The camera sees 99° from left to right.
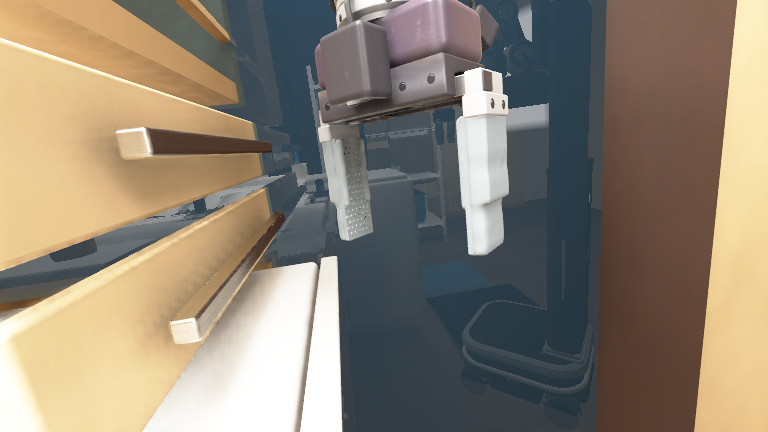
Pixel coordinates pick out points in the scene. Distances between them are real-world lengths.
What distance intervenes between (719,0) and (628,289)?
0.670 m

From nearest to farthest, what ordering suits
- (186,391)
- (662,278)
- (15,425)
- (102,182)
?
1. (15,425)
2. (102,182)
3. (186,391)
4. (662,278)

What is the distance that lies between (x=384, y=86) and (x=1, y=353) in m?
0.188

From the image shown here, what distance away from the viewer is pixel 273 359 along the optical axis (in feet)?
0.880

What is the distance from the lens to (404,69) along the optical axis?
0.567 ft

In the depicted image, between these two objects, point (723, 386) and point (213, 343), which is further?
point (723, 386)

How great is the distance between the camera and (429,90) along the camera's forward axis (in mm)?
166

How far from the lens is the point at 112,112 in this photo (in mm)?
194

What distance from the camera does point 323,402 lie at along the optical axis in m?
0.213

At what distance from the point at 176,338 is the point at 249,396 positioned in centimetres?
7.0

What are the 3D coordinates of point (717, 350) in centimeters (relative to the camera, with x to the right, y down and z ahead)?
(92.8, 37.4, 91.8)

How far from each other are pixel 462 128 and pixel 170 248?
0.705 feet

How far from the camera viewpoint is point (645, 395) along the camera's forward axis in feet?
2.969

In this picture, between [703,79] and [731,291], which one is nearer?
[703,79]

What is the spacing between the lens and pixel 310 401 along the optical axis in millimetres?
215

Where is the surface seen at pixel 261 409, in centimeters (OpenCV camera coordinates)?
(-8.0, 12.7, 21.6)

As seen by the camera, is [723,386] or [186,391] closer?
[186,391]

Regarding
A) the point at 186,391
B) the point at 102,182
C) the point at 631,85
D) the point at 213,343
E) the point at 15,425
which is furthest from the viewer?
the point at 631,85

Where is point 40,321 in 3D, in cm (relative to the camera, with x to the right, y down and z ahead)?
(-13.7, 4.2, 13.2)

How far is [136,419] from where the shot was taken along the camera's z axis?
17.7 cm

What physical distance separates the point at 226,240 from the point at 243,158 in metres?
0.154

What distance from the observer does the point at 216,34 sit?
47.4cm

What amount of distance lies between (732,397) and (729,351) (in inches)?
6.34
